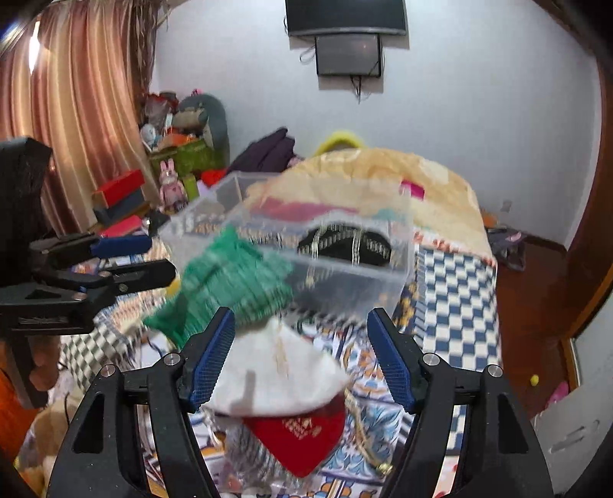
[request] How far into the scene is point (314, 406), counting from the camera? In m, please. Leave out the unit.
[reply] 0.116
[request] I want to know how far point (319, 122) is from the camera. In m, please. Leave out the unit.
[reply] 1.412
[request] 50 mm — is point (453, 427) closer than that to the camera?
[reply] No
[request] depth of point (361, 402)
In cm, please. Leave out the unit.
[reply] 15.5
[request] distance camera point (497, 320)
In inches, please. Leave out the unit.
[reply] 7.6
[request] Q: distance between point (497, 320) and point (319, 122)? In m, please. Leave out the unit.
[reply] 1.557
